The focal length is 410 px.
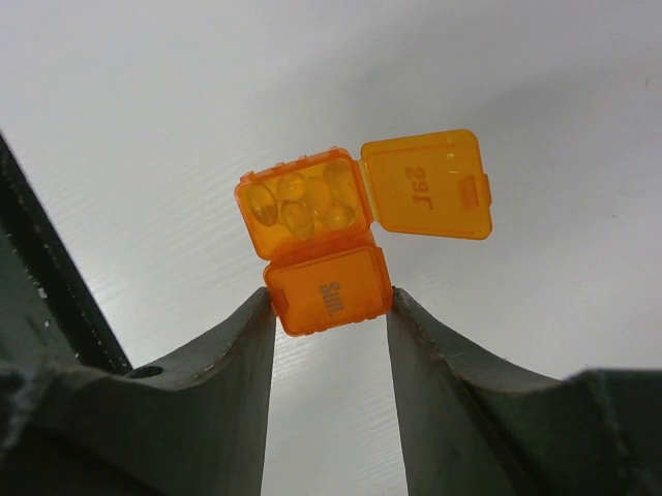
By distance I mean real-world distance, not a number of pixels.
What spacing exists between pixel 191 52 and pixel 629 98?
0.819 feet

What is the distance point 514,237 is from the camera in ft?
0.78

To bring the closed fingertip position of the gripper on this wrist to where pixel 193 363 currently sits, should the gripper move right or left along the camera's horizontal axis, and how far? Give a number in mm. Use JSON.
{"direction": "left", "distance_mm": 27}

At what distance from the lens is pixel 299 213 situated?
12.9cm

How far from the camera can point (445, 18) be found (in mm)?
222

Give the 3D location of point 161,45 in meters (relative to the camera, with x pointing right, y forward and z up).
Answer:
(-0.102, 0.236, 0.121)

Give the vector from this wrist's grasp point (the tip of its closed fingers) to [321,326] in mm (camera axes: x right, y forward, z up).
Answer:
(-4, -11, -9)

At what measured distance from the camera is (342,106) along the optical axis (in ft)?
0.77

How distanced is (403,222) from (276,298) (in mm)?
49

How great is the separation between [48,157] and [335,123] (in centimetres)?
18.2

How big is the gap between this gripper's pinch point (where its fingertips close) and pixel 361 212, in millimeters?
37

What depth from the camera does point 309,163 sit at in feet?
0.41

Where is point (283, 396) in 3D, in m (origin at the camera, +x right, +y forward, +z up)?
(-0.034, 0.263, -0.095)

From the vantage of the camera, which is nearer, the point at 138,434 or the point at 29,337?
the point at 138,434

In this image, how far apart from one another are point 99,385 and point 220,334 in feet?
0.19

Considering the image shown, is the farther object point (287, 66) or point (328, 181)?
point (287, 66)

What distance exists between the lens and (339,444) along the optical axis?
265 millimetres

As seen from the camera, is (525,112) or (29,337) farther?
(29,337)

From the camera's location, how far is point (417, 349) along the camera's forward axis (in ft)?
0.31

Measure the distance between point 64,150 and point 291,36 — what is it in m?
0.16

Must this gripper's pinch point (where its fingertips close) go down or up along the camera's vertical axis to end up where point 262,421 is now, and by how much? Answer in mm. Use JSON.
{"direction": "down", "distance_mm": 31}

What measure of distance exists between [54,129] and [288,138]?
14.7 cm

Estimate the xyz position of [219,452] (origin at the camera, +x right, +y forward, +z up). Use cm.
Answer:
(-2.1, 7.4, -3.7)

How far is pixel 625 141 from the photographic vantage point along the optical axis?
8.85 inches

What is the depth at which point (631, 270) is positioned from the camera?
0.23m

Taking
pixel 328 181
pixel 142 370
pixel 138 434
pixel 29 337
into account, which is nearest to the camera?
pixel 138 434

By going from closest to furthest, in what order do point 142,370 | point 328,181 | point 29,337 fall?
1. point 142,370
2. point 328,181
3. point 29,337
